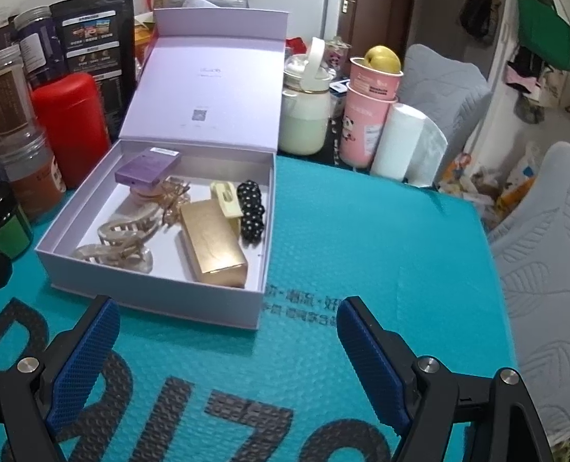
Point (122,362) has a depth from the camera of 232 mm.
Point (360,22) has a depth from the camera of 3114 mm.
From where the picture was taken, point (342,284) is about 337 mm away.
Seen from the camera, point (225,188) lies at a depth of 377 mm.
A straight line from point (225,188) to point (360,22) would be 3786 mm long.
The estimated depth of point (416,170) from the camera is 484 mm.
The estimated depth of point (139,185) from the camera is 326 mm.
